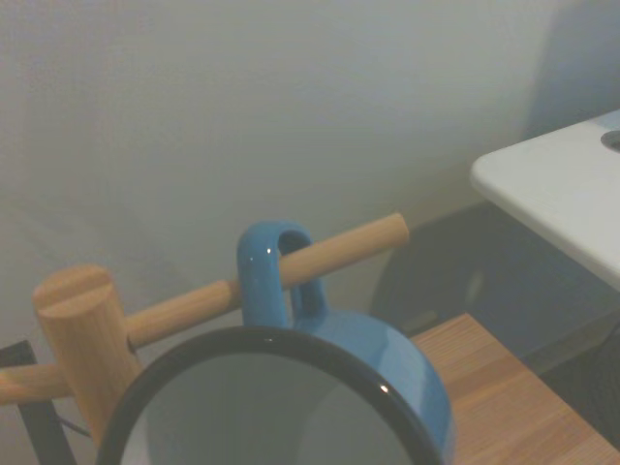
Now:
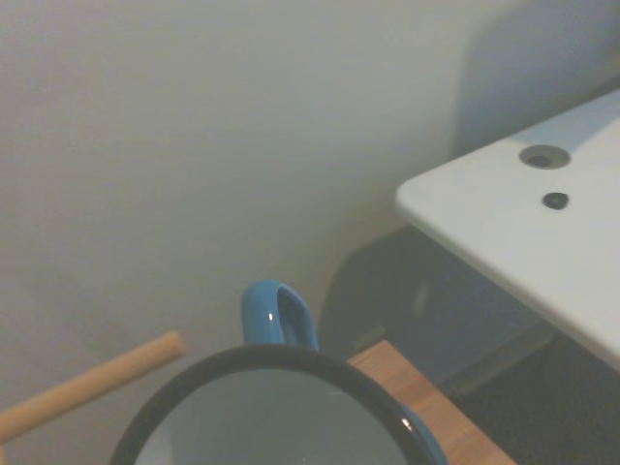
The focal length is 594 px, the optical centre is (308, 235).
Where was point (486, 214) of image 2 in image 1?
[571, 194]
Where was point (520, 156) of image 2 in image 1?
[603, 140]
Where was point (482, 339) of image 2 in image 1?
[528, 336]
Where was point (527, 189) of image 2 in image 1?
[613, 171]
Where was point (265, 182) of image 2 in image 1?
[337, 147]
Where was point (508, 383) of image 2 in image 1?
[549, 383]
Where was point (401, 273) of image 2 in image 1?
[457, 258]
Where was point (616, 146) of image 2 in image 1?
out of view
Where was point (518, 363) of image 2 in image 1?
[561, 364]
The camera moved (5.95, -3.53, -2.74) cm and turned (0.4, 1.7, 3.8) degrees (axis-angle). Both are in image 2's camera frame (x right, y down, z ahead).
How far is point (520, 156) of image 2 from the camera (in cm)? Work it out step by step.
Same point in image 1: (603, 140)
Lens distortion: small
Without the rotation = (603, 140) rotated by (-0.4, -1.7, -3.8) degrees = (574, 127)
Shift in x = 574 - 520 = 54 px
Pixels from centre = 574 - 308 = 266 px
Depth = (focal length * move right - pixels from centre * move ahead) / shift = (594 * 5.95 - 266 * (-2.74)) / 54 = (3534.3 - (-728.84)) / 54 = 4263.14 / 54 = 78.9 cm
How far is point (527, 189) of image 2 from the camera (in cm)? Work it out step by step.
Same point in image 1: (613, 171)
Lens distortion: small
Without the rotation = (613, 171) rotated by (-0.4, -1.7, -3.8) degrees = (586, 157)
Shift in x = 586 - 527 = 59 px
Pixels from centre = 586 - 308 = 278 px
Depth = (focal length * move right - pixels from centre * move ahead) / shift = (594 * 5.95 - 278 * (-2.74)) / 59 = (3534.3 - (-761.72)) / 59 = 4296.02 / 59 = 72.8 cm
